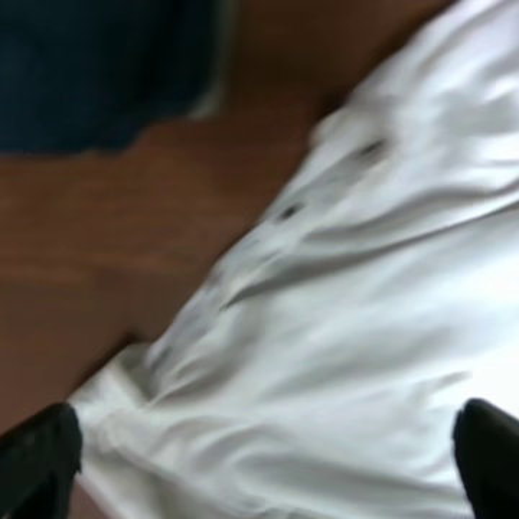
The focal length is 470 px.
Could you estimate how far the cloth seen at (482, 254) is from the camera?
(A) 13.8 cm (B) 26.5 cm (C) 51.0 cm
B
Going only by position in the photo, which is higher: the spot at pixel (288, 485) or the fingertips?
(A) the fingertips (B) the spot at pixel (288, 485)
A
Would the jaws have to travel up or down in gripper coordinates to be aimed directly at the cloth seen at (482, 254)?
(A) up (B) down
B
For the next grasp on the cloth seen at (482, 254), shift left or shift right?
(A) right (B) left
A
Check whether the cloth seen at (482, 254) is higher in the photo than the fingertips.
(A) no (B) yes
B
